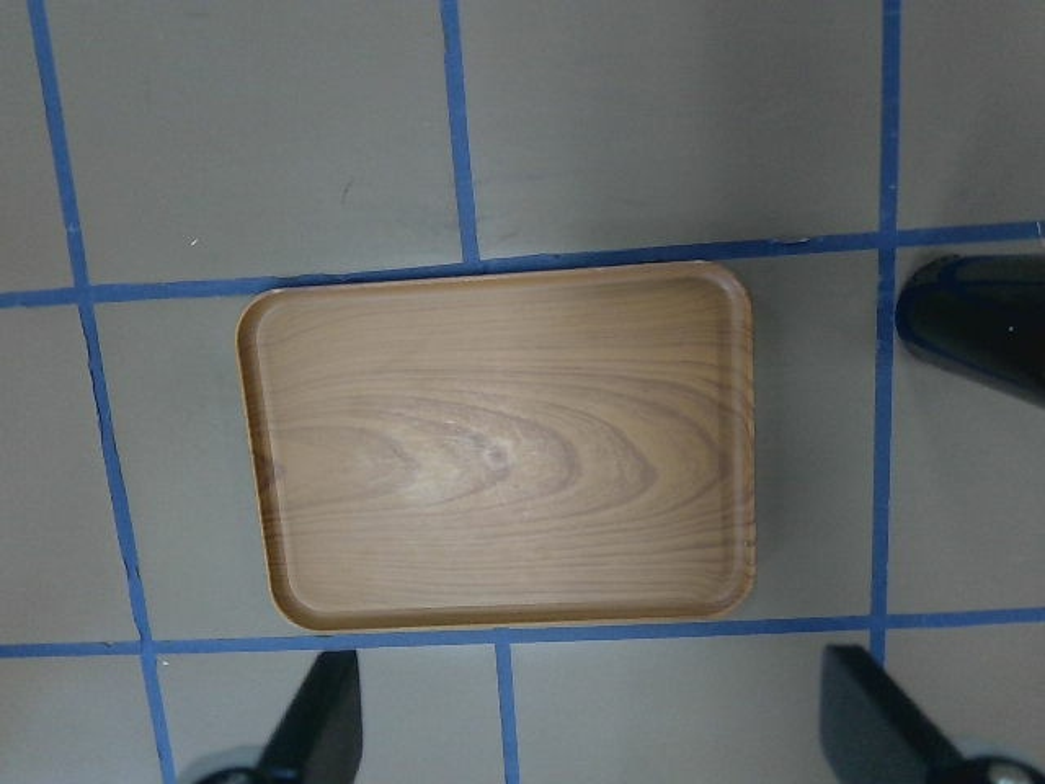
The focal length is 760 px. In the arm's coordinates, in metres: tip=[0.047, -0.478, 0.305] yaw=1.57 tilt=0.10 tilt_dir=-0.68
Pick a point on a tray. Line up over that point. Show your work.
Tray: pixel (492, 449)
Spot straight below the gripper: (579, 396)
Gap right in the image ≈ -0.054 m
Gap up in the image ≈ -0.034 m
Image right, in the arm's axes = (cos(yaw), sin(yaw)) = (cos(1.57), sin(1.57)) = (0.001, 1.000)
Image up, in the arm's axes = (-sin(yaw), cos(yaw)) = (-1.000, 0.001)
Move = gap right × image right + gap up × image up = -0.054 × (0.001, 1.000) + (-0.034) × (-1.000, 0.001) = (0.034, -0.054) m
Goal = tip + move = (0.047, -0.478) + (0.034, -0.054) = (0.081, -0.532) m
Distance to move = √(0.034² + (-0.054)²) = 0.064 m
Lined up to begin with (within 0.02 m)? 0.064 ≥ 0.02, so no
